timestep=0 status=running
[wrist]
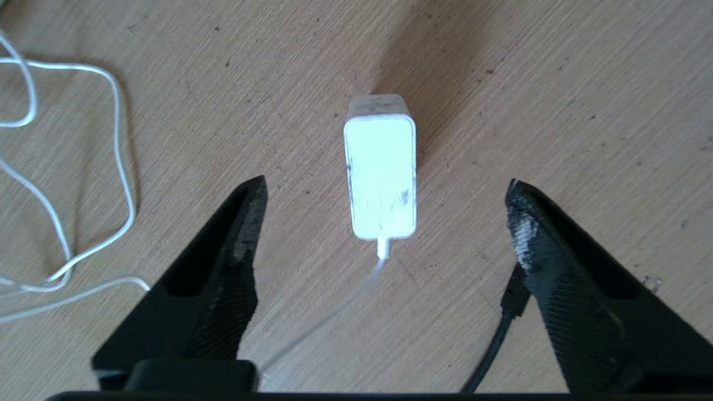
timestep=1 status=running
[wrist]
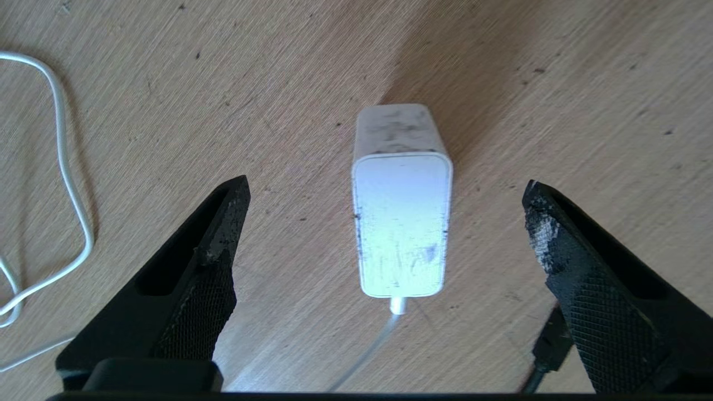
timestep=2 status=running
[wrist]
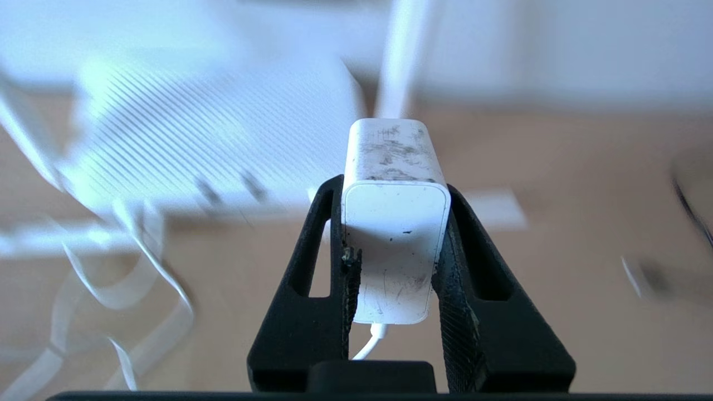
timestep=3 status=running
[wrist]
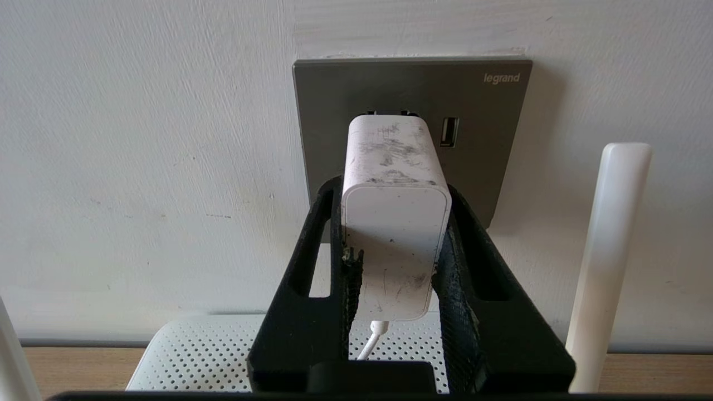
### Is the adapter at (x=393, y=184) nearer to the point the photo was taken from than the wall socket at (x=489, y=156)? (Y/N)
Y

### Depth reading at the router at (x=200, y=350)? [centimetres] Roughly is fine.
~21 centimetres

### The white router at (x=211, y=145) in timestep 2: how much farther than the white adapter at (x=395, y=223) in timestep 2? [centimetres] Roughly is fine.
~16 centimetres

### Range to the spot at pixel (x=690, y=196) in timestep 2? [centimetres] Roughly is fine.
~34 centimetres

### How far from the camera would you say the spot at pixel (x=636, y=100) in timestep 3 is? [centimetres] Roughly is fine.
~15 centimetres

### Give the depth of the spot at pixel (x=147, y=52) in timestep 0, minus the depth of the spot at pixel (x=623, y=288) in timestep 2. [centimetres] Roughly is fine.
-9 centimetres

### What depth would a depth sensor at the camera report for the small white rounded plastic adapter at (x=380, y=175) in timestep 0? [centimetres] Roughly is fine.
~15 centimetres

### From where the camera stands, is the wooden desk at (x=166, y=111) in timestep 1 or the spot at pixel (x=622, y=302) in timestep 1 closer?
The spot at pixel (x=622, y=302) in timestep 1

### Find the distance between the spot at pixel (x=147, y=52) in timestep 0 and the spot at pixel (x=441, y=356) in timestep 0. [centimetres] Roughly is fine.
~24 centimetres

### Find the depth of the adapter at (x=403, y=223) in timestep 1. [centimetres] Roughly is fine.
~11 centimetres

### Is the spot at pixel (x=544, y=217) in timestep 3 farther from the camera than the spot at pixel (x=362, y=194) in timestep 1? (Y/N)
Y

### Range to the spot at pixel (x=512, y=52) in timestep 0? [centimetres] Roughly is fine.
~19 centimetres

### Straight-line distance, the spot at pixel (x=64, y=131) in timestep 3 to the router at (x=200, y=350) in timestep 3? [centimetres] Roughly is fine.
~13 centimetres

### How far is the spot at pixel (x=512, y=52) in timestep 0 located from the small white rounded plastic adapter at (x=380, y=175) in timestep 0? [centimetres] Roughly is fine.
~10 centimetres

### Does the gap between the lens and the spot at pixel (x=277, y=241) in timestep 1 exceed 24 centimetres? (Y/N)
N

